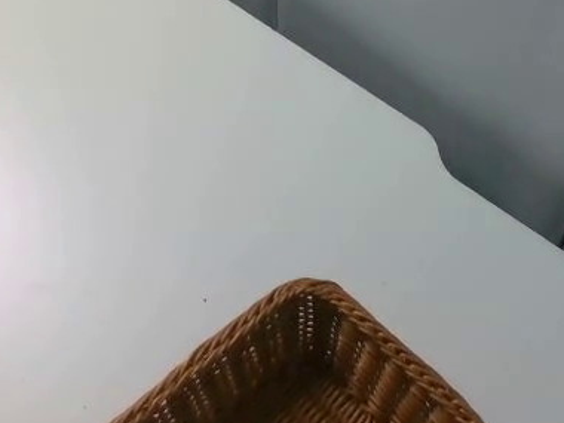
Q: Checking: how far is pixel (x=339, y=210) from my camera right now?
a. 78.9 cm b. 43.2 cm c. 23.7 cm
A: a. 78.9 cm
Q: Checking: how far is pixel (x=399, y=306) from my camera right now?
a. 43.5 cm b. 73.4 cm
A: b. 73.4 cm
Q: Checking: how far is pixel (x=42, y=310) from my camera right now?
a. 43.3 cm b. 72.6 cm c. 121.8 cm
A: b. 72.6 cm
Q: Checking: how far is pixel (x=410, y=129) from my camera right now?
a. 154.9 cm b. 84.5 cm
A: b. 84.5 cm
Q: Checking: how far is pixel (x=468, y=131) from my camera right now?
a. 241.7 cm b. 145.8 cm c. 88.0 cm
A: c. 88.0 cm
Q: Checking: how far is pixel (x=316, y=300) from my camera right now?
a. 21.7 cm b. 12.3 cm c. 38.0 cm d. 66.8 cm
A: d. 66.8 cm
